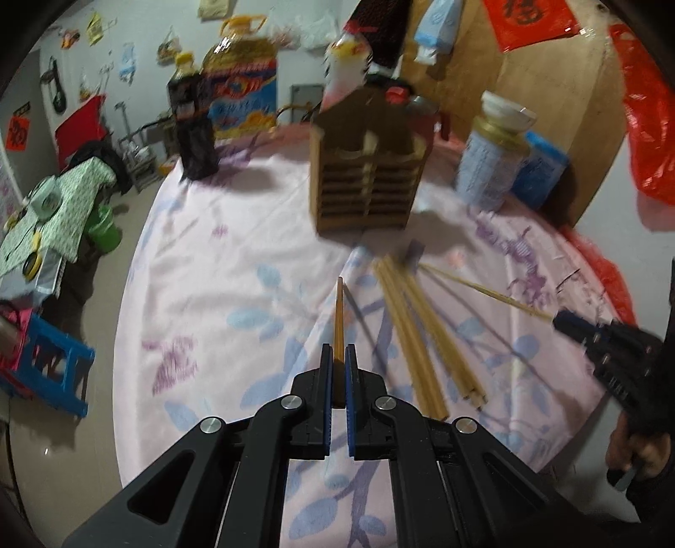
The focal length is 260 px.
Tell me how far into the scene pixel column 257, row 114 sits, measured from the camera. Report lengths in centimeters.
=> 44.2 centimetres
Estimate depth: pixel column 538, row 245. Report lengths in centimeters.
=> 40.7 centimetres
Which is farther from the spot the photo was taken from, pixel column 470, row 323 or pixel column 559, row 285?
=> Pixel column 559, row 285
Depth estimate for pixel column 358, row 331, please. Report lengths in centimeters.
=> 27.7 centimetres
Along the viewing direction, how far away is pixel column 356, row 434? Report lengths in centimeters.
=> 6.3 centimetres
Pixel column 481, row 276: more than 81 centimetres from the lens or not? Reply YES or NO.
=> NO
